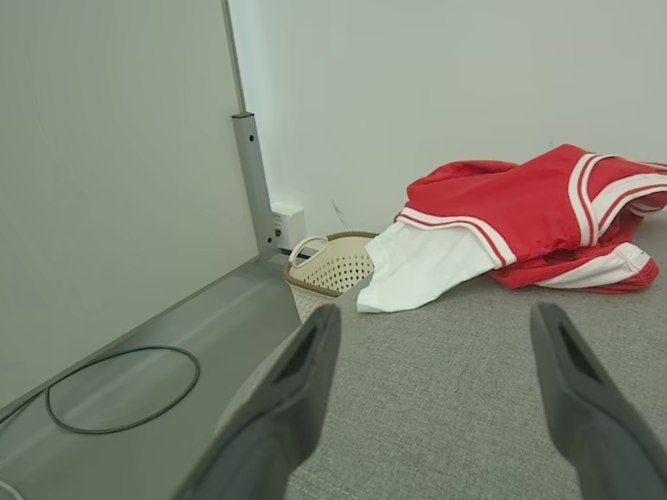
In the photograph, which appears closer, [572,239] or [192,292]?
[572,239]

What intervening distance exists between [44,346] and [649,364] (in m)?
0.75

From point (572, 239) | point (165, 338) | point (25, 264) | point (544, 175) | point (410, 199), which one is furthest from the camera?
point (165, 338)

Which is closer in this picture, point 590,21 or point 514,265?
point 514,265

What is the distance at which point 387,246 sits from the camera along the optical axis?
431 mm

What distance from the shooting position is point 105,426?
71.9cm

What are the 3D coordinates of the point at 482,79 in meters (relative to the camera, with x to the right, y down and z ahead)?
(0.228, -0.264, 0.724)

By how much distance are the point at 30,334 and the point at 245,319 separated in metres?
0.35

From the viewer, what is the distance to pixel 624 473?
57 mm

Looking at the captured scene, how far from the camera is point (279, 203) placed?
3.519 ft

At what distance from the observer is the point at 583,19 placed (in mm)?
611

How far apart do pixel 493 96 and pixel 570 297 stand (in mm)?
493

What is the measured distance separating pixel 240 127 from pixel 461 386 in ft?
2.46

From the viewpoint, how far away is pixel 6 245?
66.8 centimetres

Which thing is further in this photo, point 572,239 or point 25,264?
point 25,264

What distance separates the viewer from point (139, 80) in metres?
0.78

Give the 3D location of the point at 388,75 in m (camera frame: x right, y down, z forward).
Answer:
(0.095, -0.295, 0.826)

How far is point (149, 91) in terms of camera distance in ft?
2.61

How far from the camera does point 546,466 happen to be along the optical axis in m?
0.21

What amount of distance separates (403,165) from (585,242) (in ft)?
1.80

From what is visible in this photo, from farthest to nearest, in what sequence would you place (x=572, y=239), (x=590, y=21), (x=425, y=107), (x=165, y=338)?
(x=165, y=338)
(x=425, y=107)
(x=590, y=21)
(x=572, y=239)

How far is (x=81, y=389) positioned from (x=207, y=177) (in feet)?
1.30

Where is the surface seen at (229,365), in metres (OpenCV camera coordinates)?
(-0.174, 0.194, 0.822)
